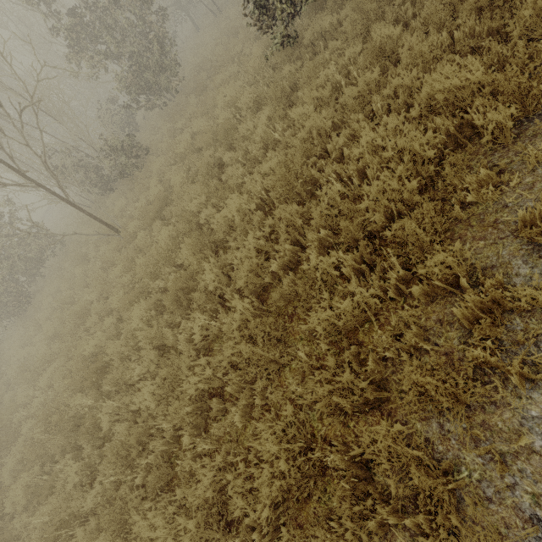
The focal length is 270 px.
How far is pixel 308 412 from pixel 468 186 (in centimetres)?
306

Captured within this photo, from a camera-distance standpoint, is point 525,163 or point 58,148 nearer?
point 525,163

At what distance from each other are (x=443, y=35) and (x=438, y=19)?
48cm

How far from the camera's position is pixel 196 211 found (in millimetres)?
6539

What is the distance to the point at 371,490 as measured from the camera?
220cm

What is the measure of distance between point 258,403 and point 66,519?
12.8 ft

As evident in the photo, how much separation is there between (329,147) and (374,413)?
3.99m

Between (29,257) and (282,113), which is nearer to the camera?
(282,113)

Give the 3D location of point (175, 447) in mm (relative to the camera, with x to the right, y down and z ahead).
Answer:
(-1461, 2708, 4156)

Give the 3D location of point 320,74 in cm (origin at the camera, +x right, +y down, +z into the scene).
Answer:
(100, -398, 548)

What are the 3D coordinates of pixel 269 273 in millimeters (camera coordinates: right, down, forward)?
(-20, 34, 4316)

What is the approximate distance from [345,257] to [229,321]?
1.97m

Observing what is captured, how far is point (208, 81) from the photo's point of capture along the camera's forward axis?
12.2 meters

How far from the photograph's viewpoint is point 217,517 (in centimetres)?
294

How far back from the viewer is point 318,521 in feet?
8.50

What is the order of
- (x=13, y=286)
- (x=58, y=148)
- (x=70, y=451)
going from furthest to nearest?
(x=58, y=148) > (x=13, y=286) > (x=70, y=451)

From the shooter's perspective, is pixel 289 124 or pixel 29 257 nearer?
pixel 289 124

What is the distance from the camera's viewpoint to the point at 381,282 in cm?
292

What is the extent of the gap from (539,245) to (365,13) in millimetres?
6039

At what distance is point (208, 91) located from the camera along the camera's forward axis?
1148 cm

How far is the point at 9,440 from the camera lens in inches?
291

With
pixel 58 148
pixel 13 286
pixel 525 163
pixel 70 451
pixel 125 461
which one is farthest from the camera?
pixel 58 148

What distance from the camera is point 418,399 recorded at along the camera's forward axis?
7.68ft
